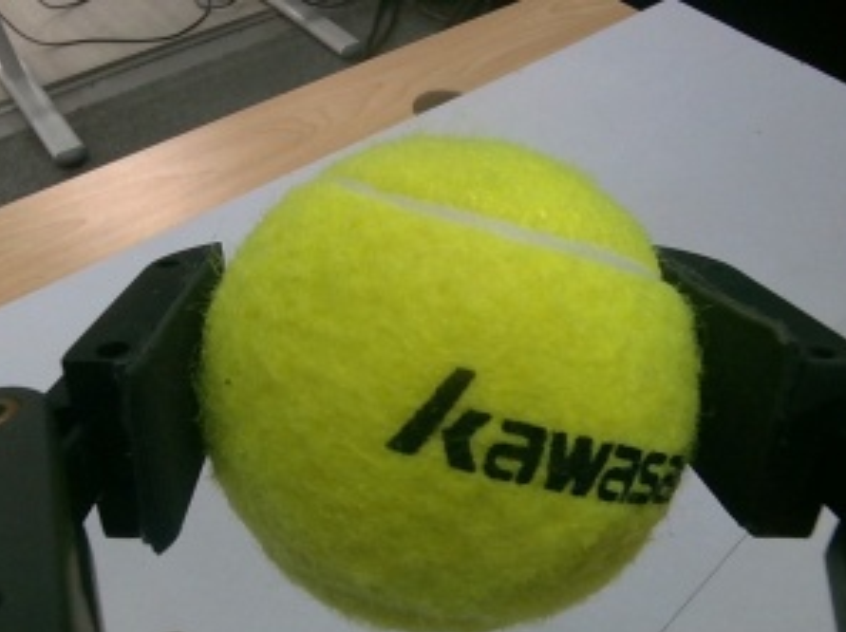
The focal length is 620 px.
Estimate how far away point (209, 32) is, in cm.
179.5
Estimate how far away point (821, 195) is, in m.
0.390
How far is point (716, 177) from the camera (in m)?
0.393
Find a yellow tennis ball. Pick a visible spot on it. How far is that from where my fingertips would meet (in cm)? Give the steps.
Where the fingertips would meet: pixel (420, 314), depth ≈ 10.8 cm
Yellow tennis ball: pixel (448, 391), depth ≈ 6.9 cm
Forward = object depth - fingertip depth = 6.9 - 10.8 = -3.9 cm
Right of the fingertips ≈ 0.2 cm
Down from the fingertips ≈ 1.0 cm
Straight-line distance = √(forward² + right² + down²) = √((-3.9)² + 0.2² + 1.0²) = 4.0 cm
